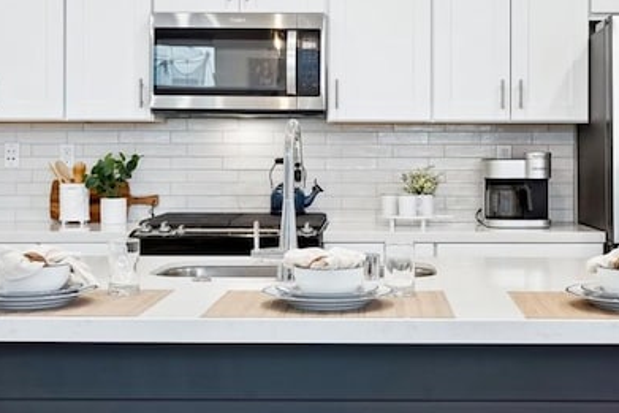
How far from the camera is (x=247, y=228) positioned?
3593 mm

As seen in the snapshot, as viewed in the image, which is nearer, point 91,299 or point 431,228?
point 91,299

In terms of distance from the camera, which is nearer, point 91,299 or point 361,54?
point 91,299

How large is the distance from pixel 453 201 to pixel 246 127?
1110 millimetres

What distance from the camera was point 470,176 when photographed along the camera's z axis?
4.13m

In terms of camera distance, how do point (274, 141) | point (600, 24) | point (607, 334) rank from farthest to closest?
1. point (274, 141)
2. point (600, 24)
3. point (607, 334)

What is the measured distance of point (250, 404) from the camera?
1850 mm

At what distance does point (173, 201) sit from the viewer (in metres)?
4.24

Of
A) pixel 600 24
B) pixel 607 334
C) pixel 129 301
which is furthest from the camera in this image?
pixel 600 24

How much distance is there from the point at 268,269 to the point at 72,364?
0.82m

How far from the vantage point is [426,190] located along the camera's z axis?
3873 millimetres

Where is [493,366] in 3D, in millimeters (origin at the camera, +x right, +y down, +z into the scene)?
(402, 350, 1799)

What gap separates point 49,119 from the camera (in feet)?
12.8

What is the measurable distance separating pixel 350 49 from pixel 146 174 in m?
1.24

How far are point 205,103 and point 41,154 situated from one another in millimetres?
1023

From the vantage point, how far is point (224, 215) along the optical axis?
402cm

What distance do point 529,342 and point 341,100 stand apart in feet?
7.59

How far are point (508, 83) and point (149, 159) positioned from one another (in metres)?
1.82

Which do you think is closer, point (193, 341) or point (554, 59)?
point (193, 341)

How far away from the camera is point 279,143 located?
419 cm

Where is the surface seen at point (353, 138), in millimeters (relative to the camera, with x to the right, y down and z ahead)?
(224, -343, 4155)

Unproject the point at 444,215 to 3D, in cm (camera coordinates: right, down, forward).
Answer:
(66, 5, 406)

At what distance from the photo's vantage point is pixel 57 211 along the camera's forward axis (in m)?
4.13
